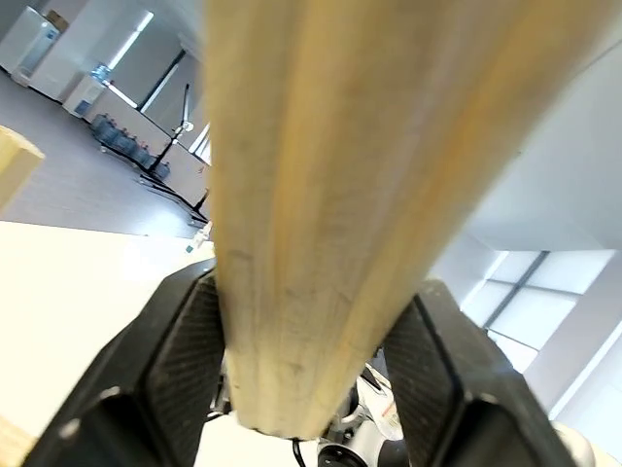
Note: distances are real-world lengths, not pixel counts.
d(pixel (51, 432), pixel (261, 311)) - 39 millimetres
range to pixel (187, 396) - 62 millimetres
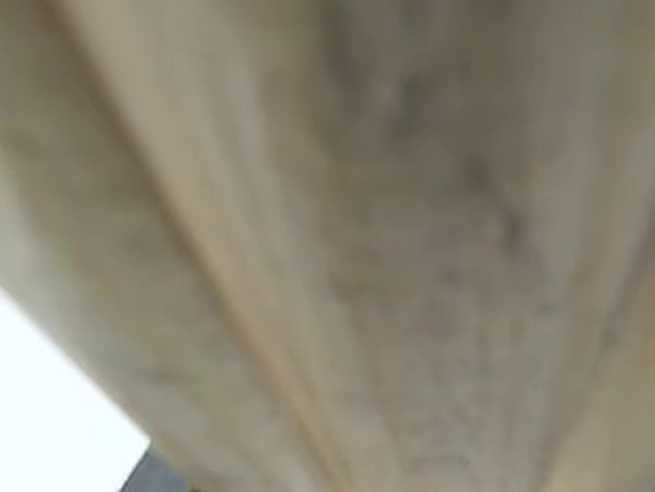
d(pixel (24, 367), pixel (360, 21)) - 353 millimetres
range to pixel (350, 382) - 53 millimetres
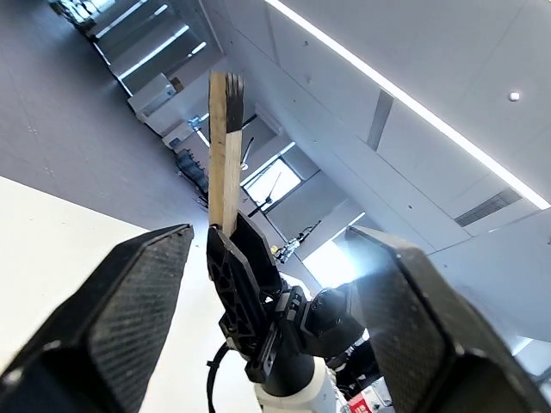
d(pixel (504, 37), pixel (247, 317)) - 2048 millimetres
range to pixel (244, 311) - 173 millimetres
